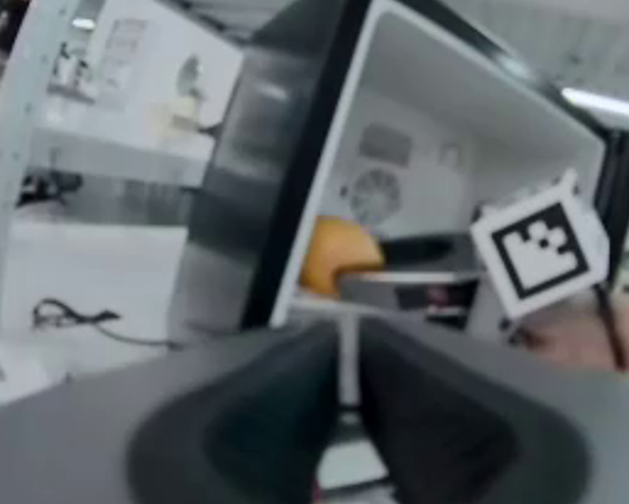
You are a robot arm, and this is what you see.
I'm wondering how far pixel (x=282, y=1) is from pixel (x=488, y=13). Measure in inches.
117.7
What distance separates pixel (x=40, y=336) from the camera? Measure in inches.
18.4
Distance from pixel (x=40, y=336) to pixel (x=155, y=233)? Measure in inches.
34.1
What distance is there between pixel (x=532, y=248) and pixel (x=297, y=18)? Measure in inches.
10.2
Could you estimate how far pixel (x=37, y=289) is from the camera? Measure in inches.
24.9
